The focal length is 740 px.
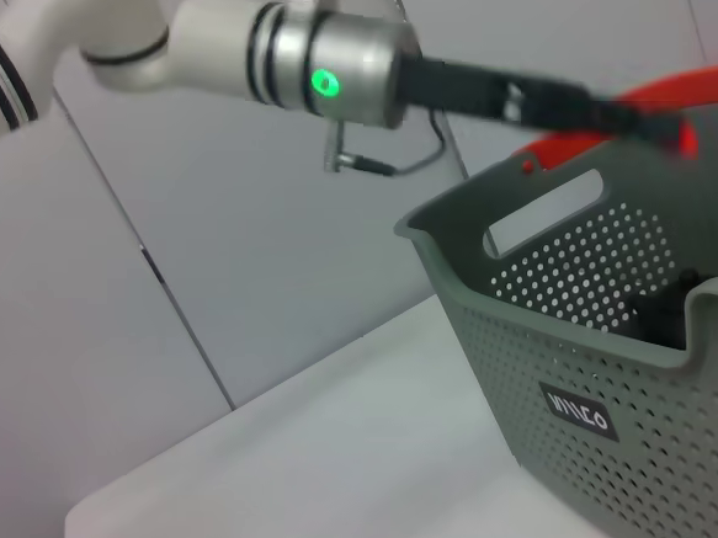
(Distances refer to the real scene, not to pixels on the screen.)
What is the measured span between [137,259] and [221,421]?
0.676ft

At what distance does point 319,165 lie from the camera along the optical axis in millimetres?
875

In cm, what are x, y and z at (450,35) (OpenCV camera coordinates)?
(10.0, -25.8, 82.8)

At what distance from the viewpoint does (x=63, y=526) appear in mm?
824

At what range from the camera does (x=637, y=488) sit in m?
0.365

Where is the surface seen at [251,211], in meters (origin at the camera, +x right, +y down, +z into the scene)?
(-0.122, -0.066, 0.856)

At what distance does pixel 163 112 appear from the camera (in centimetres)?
81.2

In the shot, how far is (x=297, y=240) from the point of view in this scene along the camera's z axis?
87.8 centimetres

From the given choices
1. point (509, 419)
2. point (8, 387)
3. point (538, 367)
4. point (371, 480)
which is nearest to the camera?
point (538, 367)

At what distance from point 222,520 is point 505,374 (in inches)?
12.86

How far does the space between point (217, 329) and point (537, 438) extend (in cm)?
49.0

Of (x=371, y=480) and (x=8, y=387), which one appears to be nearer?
(x=371, y=480)

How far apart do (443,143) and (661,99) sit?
38.8 cm

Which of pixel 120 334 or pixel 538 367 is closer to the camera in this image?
pixel 538 367

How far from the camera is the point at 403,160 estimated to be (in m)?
0.910

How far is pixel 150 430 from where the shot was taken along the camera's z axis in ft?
2.774

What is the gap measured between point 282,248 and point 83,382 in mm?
262

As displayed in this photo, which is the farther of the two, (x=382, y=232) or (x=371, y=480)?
(x=382, y=232)

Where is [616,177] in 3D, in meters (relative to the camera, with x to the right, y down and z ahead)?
(0.197, -0.070, 0.571)

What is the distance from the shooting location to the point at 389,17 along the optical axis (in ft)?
2.880

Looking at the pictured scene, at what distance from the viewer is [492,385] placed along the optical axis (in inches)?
19.02

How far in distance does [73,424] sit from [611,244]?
0.590 meters

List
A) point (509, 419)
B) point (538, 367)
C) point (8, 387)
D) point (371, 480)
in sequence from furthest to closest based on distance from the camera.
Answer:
point (8, 387)
point (371, 480)
point (509, 419)
point (538, 367)
